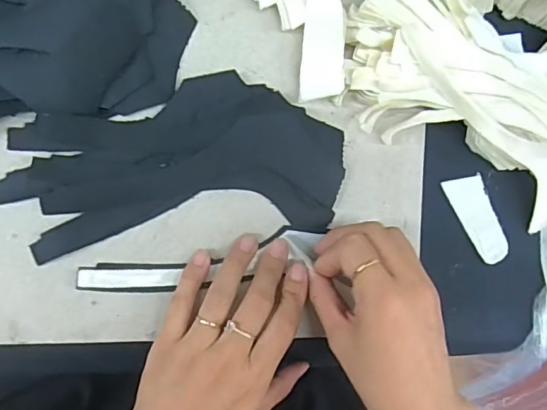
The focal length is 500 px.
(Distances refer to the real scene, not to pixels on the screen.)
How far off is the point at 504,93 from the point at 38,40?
11.62 inches

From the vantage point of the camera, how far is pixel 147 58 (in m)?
0.317

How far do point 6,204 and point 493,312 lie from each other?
34.0cm

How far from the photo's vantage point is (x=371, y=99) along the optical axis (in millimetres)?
333

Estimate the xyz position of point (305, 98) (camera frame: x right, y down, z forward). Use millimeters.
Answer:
(21, -70, 326)

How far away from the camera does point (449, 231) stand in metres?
0.353

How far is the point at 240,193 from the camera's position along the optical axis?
334 millimetres

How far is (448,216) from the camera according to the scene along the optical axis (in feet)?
1.157

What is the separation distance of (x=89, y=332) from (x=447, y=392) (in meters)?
0.223

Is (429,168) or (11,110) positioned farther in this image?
(429,168)

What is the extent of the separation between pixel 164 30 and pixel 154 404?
0.228 m

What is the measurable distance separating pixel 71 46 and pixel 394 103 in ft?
0.676

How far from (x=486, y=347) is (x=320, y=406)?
0.487 feet

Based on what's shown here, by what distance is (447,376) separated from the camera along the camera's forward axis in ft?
0.938

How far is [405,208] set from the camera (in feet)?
1.144

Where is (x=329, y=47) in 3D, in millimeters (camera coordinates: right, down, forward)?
(36, -102, 321)

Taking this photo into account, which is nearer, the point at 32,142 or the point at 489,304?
the point at 32,142

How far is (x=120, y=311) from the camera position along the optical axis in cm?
32.5

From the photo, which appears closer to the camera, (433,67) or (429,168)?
(433,67)

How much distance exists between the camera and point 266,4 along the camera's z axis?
12.61 inches

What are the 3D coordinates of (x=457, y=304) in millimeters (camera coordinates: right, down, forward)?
(135, 73, 357)
